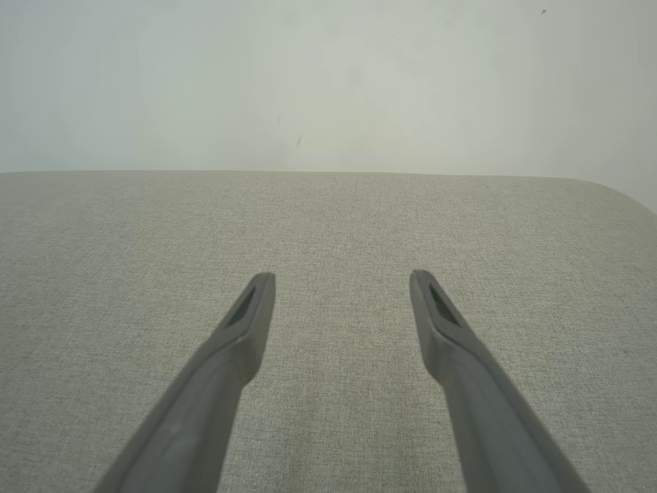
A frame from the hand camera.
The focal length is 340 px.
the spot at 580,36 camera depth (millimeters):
486
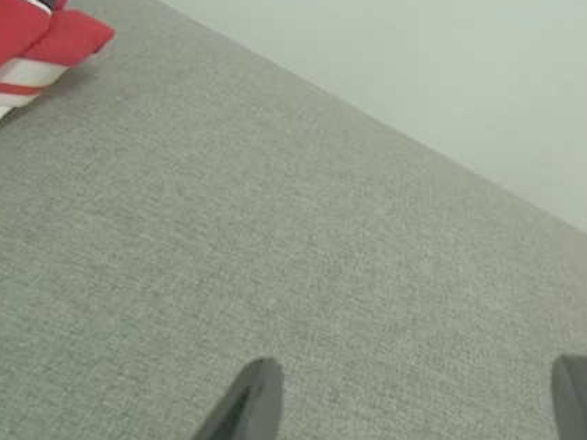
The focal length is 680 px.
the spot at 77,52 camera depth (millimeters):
305
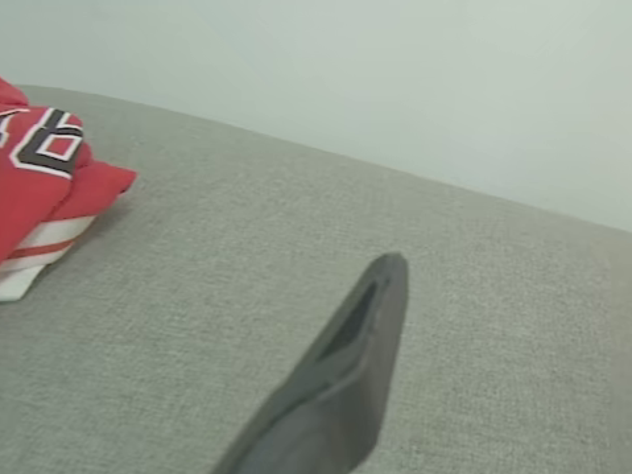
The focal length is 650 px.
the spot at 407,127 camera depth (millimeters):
637
